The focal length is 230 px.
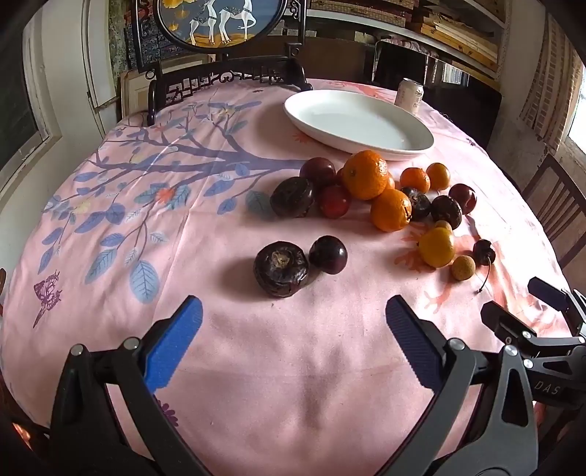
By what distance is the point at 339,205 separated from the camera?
20.0cm

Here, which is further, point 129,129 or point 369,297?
point 129,129

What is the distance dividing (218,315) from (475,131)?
5.937 feet

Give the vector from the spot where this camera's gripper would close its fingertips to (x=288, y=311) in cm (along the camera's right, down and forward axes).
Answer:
(-0.3, 2.0, 2.1)

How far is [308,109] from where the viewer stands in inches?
14.34

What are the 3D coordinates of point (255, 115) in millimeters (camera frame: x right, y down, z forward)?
(-64, -200, 346)

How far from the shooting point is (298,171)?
255 millimetres

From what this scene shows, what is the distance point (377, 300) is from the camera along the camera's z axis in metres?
0.159

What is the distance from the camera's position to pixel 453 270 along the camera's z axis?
0.562ft

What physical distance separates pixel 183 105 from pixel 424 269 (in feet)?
1.781

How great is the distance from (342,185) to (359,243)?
0.193 ft

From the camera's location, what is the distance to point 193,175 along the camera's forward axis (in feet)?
0.805

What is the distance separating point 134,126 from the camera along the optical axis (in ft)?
1.194

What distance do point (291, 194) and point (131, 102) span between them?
1480mm

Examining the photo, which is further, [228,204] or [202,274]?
[228,204]

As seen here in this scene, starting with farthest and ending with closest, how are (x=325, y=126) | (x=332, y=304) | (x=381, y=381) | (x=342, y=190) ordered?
(x=325, y=126)
(x=342, y=190)
(x=332, y=304)
(x=381, y=381)

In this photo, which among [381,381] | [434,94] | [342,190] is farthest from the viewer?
[434,94]

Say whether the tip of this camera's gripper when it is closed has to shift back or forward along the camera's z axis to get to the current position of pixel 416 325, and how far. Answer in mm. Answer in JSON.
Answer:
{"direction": "back", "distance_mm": 53}

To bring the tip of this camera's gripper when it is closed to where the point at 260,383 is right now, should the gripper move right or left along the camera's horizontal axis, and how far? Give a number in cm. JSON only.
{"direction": "left", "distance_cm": 2.0}

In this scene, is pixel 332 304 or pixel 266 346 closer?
pixel 266 346

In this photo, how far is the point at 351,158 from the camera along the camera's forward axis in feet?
0.622

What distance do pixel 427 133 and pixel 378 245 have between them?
0.269 metres

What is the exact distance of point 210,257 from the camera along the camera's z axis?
177 mm

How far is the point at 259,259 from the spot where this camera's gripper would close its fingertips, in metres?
0.039

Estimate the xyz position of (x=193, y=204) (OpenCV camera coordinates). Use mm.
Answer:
(-102, -29, 214)

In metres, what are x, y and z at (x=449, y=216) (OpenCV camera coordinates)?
(0.160, -0.016, 0.191)

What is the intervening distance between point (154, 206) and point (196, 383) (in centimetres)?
18.2
